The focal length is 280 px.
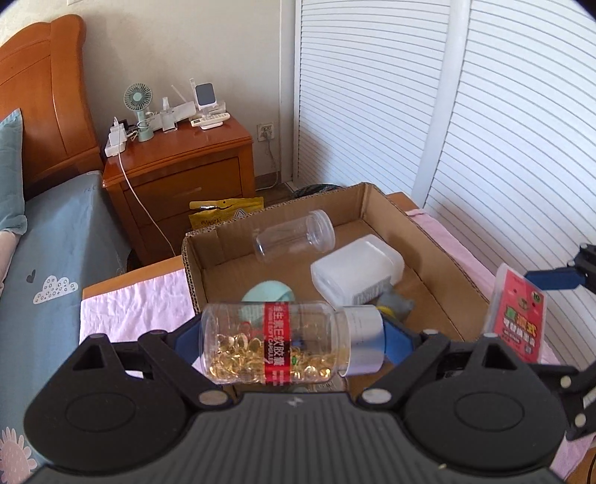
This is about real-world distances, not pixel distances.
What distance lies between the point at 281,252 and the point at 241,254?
2.36 inches

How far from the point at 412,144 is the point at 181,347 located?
2.421 ft

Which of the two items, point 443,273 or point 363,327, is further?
point 443,273

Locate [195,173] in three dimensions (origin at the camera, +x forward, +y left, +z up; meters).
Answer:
(0.786, 0.300, 0.236)

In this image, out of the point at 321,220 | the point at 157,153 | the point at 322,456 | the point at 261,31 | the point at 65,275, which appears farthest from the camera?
the point at 261,31

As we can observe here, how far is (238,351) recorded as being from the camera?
113mm

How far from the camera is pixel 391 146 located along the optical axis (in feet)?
2.425

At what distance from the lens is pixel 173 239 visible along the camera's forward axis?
0.901m

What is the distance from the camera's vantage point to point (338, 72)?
805 mm

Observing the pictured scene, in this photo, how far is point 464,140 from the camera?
47.6cm

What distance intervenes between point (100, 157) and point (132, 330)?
772 mm

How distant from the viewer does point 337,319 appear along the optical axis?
0.400ft

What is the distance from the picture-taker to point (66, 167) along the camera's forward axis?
0.675 metres

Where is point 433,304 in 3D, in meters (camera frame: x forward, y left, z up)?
(0.290, -0.162, -0.062)

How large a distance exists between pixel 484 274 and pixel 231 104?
113.2cm

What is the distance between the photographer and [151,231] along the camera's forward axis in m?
0.837

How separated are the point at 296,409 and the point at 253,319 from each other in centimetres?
6.9

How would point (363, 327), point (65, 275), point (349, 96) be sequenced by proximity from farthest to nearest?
1. point (349, 96)
2. point (65, 275)
3. point (363, 327)

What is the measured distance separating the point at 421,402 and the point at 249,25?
125.5 centimetres

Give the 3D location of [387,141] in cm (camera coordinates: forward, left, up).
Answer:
(74.6, -27.6, 32.5)

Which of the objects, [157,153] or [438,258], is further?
[157,153]

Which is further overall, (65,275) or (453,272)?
(65,275)

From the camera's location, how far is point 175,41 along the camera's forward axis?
0.763 m
